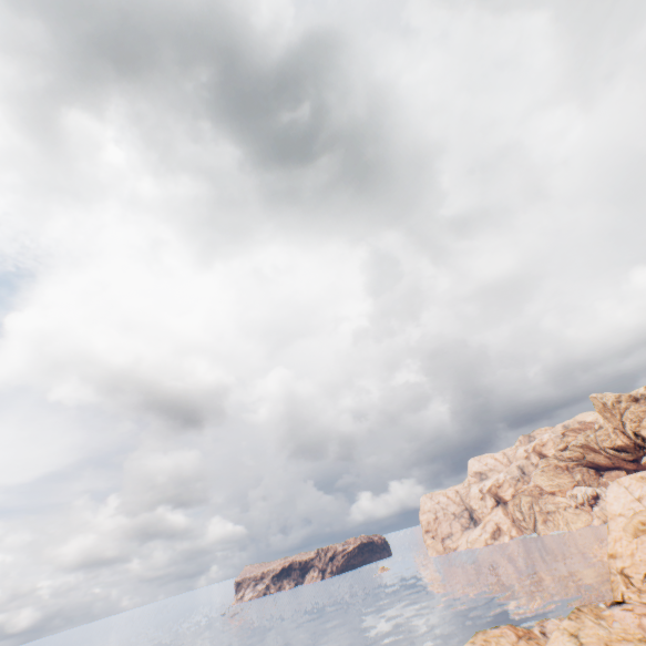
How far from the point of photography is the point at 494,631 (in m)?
44.1

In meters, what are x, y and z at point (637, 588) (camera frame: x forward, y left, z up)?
(62.25, -53.59, -45.29)

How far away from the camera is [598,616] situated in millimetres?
22966

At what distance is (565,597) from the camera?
7803 centimetres

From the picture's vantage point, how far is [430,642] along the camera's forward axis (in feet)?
242

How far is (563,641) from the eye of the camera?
22195 mm

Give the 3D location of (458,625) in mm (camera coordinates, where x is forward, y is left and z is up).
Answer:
(78716, -29392, -66170)

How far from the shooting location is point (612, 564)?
2631 inches

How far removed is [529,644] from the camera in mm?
41370

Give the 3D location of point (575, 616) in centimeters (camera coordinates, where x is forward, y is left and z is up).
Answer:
(2353, -1633, -1901)

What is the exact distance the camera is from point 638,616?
22.3 metres

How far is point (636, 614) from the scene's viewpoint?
22.5 m
